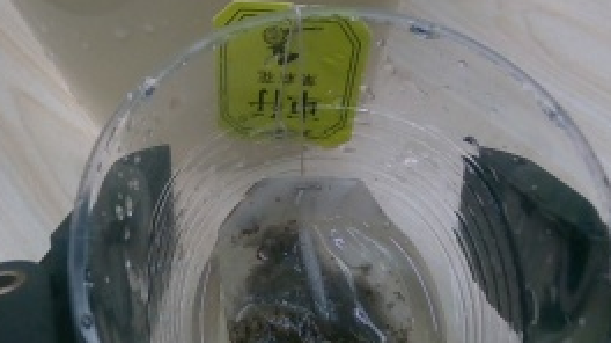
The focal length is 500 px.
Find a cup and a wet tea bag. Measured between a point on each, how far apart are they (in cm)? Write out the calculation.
Cup: at (350, 228), depth ≈ 15.8 cm
Wet tea bag: at (304, 237), depth ≈ 15.7 cm
Difference in the image plane ≈ 1.5 cm
Depth difference = 15.8 − 15.7 = 0.1 cm
Total distance = √(difference in the image plane² + depth difference²) = √(1.5² + 0.1²) = 1.5 cm
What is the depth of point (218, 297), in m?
0.143
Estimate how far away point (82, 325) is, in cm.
6.4
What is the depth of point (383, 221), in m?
0.155
